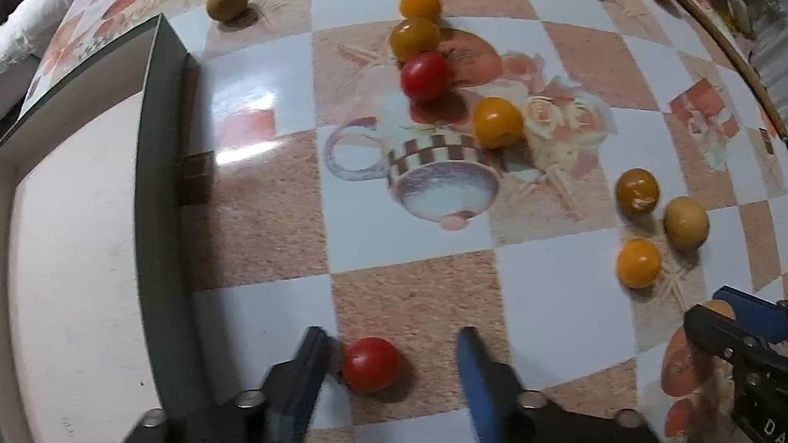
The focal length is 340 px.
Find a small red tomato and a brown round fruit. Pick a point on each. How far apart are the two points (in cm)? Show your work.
Small red tomato: at (371, 361), depth ≈ 11.0 cm
Brown round fruit: at (638, 192), depth ≈ 11.7 cm
Offset across the image ≈ 13.1 cm
Depth offset = 11.7 - 11.0 = 0.7 cm
Straight-line distance = √(offset across the image² + depth offset²) = √(13.1² + 0.7²) = 13.1 cm
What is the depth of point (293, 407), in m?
0.076
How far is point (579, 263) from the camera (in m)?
0.130
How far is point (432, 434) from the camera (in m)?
0.119
